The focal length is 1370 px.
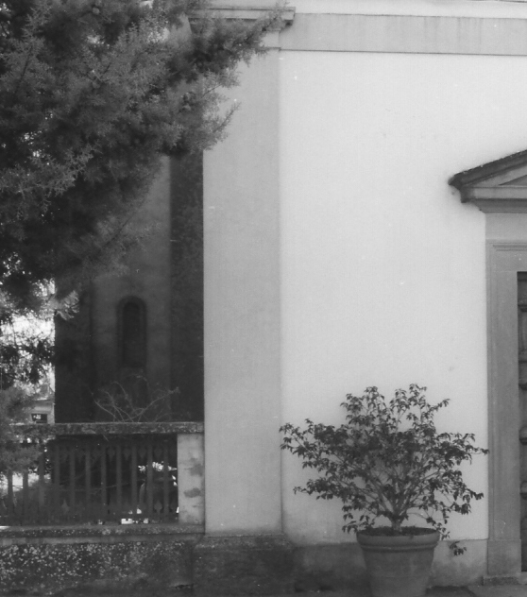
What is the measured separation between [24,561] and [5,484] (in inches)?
25.8

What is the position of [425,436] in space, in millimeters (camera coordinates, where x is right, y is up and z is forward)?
(1313, -1122, 11068)

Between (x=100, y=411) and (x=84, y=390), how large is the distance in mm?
1227

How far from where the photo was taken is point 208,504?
11514 mm

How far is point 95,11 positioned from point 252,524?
18.5 feet

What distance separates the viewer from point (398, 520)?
1103 cm

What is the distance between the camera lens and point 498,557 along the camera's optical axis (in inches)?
461

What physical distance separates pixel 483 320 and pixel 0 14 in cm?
590

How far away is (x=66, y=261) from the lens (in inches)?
311

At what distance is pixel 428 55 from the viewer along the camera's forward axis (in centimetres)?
1182

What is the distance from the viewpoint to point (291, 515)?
1160cm

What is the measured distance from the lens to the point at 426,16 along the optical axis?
11.8 meters

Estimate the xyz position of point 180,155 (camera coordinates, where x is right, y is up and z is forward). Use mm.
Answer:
(-516, 906, 8743)

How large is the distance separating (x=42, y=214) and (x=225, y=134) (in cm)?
420

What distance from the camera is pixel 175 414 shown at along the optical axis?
17682 mm

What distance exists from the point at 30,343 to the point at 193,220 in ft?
25.3

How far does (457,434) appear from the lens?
1140cm

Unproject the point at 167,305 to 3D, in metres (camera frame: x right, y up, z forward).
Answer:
(-1.29, -0.09, 18.89)
